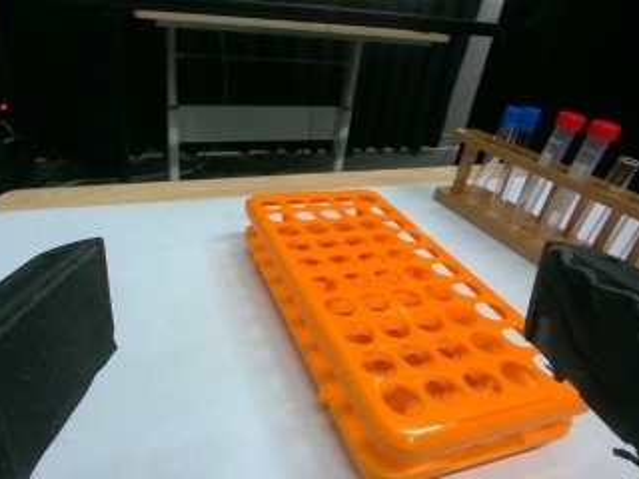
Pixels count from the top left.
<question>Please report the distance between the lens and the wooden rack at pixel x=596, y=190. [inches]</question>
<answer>About 14.9 inches from the camera.</answer>
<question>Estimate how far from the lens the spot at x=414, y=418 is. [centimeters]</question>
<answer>I'd say 19.1 centimeters.</answer>
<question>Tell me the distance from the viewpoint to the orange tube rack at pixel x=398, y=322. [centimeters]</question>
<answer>I'd say 25.0 centimeters.</answer>
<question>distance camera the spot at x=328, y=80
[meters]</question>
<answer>The depth is 2.221 meters.</answer>
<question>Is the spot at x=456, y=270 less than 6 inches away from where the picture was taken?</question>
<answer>no</answer>
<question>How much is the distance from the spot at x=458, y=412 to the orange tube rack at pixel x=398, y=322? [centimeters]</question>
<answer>The distance is about 6.3 centimeters.</answer>
